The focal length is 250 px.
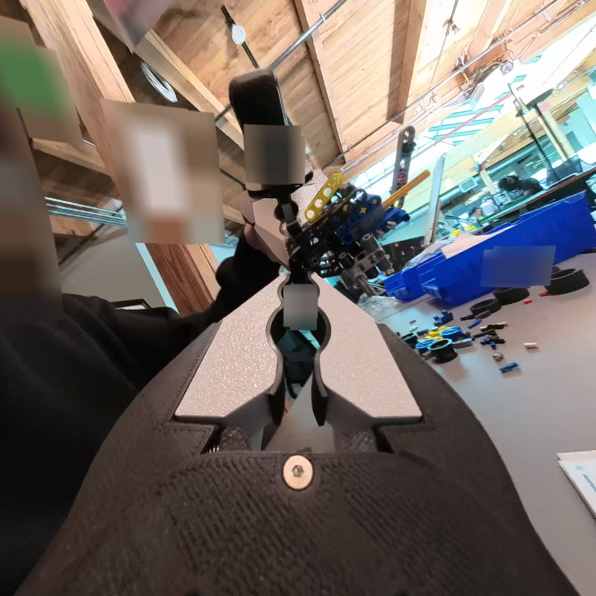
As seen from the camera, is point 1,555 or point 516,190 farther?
point 516,190

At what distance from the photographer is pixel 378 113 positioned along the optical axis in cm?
454.4

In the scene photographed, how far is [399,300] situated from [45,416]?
3.212 feet

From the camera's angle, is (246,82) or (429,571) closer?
(429,571)

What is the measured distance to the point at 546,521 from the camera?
0.124 meters

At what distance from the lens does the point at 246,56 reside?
2.571 m

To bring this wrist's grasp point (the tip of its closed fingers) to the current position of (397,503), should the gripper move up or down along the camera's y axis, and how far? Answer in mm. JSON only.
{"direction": "down", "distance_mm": 52}

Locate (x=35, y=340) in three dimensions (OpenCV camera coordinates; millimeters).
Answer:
(-308, 50, 293)

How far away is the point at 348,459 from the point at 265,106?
268 millimetres

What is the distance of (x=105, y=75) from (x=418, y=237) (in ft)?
6.076

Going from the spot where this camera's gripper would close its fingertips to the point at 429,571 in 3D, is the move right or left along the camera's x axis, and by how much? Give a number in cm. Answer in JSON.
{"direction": "right", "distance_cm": 2.0}

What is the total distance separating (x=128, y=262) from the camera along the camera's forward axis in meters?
3.306

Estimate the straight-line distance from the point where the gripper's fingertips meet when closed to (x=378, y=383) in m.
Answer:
0.093

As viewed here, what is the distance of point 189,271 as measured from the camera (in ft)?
3.169

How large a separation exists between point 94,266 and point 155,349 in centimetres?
394.9

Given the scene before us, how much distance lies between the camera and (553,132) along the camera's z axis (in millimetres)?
4038

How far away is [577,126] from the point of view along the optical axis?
174.43 inches

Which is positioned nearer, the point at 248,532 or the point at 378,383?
the point at 248,532

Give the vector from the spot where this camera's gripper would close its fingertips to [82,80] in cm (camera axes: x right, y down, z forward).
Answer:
(-87.7, -87.0, 86.6)

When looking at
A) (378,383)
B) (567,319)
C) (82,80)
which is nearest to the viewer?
(378,383)

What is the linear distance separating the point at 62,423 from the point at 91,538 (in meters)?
0.298

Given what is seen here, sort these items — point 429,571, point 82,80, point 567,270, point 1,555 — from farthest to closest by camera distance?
point 82,80, point 567,270, point 1,555, point 429,571

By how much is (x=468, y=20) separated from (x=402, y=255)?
14.744 ft

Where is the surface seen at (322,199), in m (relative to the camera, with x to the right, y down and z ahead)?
(0.014, -0.059, 0.149)

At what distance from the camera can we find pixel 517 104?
277.6 cm

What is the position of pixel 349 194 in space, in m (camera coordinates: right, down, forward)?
(0.029, -0.059, 0.142)

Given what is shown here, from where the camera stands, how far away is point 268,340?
0.087 meters
